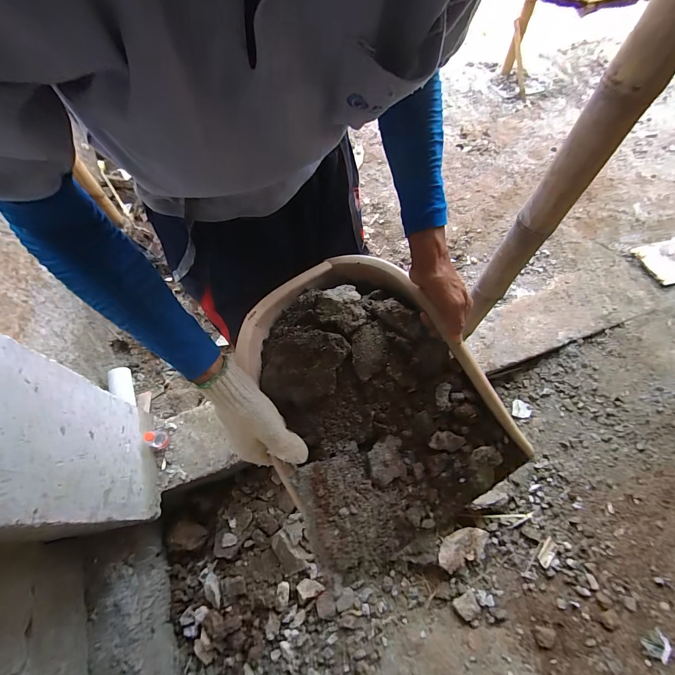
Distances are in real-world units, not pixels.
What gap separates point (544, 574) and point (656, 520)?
43.7 cm

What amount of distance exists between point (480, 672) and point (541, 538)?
419 millimetres

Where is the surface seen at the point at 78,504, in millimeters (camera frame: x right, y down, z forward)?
(-576, 373, 737)

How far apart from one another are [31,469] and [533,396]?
1509 millimetres

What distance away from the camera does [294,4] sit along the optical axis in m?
0.197

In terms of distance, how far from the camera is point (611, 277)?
1496 millimetres

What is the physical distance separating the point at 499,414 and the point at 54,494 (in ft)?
2.829

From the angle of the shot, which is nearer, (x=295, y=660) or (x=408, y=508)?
(x=408, y=508)

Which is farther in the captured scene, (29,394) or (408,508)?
(29,394)

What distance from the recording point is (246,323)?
53.3cm

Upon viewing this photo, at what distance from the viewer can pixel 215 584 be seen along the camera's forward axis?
1094mm

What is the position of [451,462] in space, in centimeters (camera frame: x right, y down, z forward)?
(16.9, 18.5, 49.0)

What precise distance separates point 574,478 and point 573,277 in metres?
0.862

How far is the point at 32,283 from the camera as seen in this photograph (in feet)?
3.933

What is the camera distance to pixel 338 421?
18.87 inches

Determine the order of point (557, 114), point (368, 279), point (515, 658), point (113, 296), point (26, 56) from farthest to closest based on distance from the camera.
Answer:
point (557, 114) → point (515, 658) → point (368, 279) → point (113, 296) → point (26, 56)

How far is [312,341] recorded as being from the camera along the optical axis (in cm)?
50.7

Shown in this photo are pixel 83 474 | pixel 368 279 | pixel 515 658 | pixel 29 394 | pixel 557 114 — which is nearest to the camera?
pixel 368 279

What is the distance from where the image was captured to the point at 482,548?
1.079m

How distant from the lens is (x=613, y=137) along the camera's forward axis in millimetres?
516

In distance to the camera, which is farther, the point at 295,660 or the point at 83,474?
the point at 295,660

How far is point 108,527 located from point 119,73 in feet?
4.049

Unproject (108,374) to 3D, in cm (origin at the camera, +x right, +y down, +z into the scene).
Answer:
(-96.2, 15.5, 139.2)
